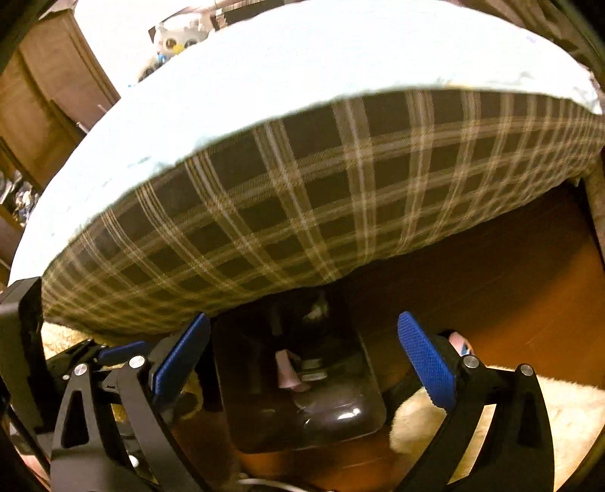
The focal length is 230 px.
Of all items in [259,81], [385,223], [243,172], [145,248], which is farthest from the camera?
[385,223]

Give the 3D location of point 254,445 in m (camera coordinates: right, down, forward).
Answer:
(-0.096, 0.398, 0.341)

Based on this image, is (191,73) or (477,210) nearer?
(191,73)

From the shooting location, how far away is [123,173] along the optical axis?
10.2 centimetres

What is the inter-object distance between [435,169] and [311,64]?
0.099m

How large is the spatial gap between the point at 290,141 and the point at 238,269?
105 mm

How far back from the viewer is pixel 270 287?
210mm

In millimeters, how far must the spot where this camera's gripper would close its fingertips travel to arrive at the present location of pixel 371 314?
320

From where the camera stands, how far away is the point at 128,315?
8.23 inches

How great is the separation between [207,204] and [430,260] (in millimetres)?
459

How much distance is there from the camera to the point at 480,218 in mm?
206

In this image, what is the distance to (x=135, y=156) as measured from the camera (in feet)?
0.326

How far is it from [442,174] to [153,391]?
0.626 feet

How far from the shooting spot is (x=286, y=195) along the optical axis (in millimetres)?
126

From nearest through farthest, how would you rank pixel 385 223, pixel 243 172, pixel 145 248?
pixel 243 172, pixel 145 248, pixel 385 223

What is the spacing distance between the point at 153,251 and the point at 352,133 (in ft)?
0.476

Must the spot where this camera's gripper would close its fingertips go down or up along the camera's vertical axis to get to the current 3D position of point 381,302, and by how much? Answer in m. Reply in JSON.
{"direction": "down", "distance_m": 0.065}

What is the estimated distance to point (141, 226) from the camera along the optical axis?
0.122 metres

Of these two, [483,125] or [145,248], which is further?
[145,248]

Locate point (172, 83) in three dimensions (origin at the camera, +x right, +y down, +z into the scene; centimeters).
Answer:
(-7.1, -9.2, 9.0)

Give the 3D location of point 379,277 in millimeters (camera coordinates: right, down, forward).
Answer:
(156, 56, 444)

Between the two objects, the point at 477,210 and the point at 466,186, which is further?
the point at 477,210

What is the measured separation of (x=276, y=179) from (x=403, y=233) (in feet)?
0.399

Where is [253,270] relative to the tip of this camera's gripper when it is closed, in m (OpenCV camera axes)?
(-0.038, -0.021, 0.047)

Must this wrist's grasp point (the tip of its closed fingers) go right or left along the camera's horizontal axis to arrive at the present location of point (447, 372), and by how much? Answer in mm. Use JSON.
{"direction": "right", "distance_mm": 48}

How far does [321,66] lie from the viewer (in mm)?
85

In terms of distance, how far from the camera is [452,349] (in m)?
0.070
